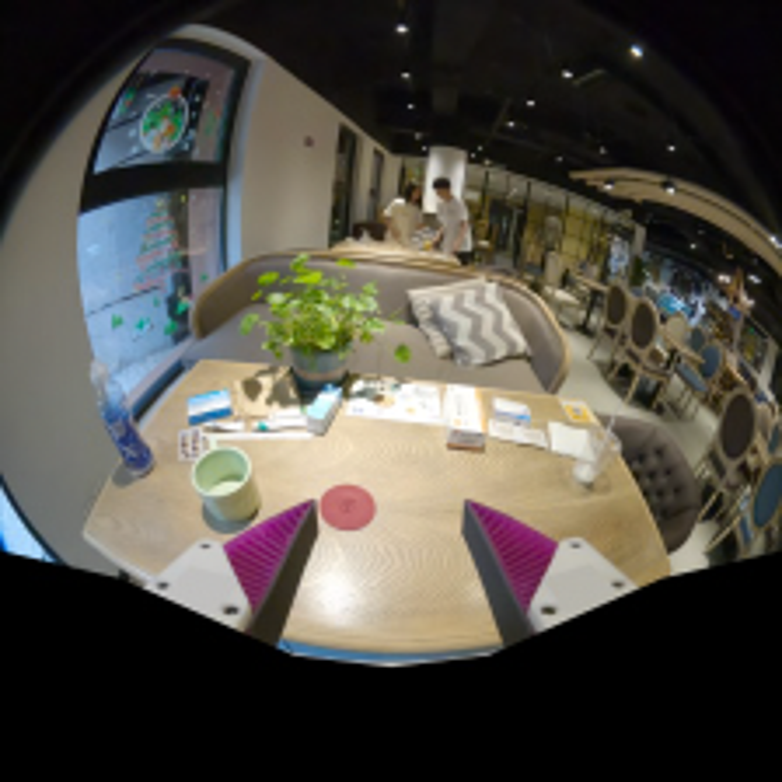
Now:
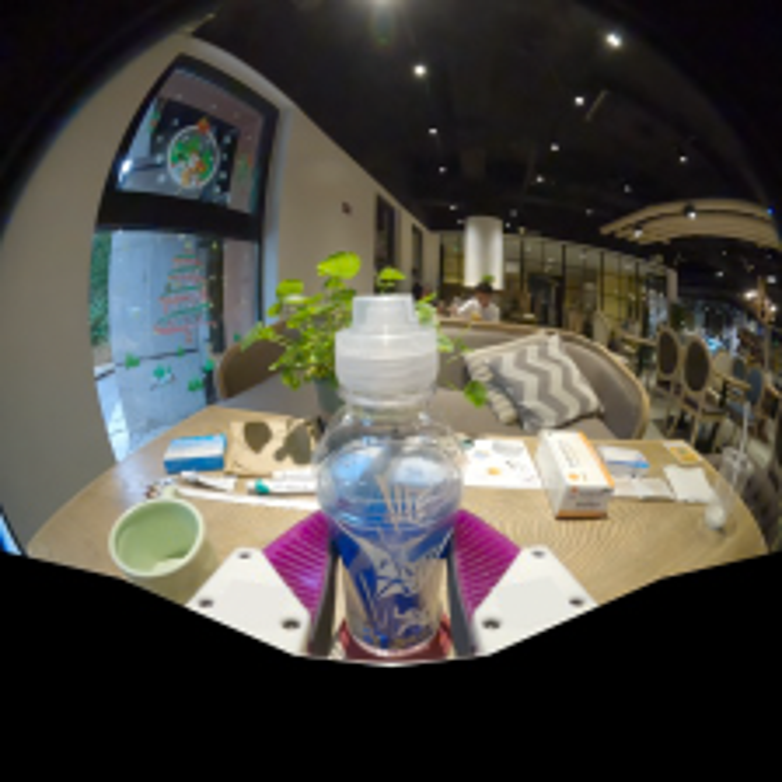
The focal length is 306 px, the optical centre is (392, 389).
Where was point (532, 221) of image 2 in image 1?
[498, 156]
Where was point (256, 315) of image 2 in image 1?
[220, 254]
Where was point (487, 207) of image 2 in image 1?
[453, 139]
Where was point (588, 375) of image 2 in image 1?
[520, 321]
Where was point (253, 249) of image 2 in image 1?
[217, 194]
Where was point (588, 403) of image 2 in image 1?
[516, 346]
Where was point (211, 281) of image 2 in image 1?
[178, 229]
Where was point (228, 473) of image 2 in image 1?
[236, 418]
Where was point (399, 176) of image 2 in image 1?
[366, 107]
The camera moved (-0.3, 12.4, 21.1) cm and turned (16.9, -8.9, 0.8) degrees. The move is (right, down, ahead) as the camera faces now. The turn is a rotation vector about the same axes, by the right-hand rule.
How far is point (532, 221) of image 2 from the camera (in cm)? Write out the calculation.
Same point in image 1: (498, 156)
Lens distortion: too large to triangulate
Depth: about 473.1 cm
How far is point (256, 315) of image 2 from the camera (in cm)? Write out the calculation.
Same point in image 1: (220, 254)
Lens distortion: too large to triangulate
Depth: about 174.3 cm
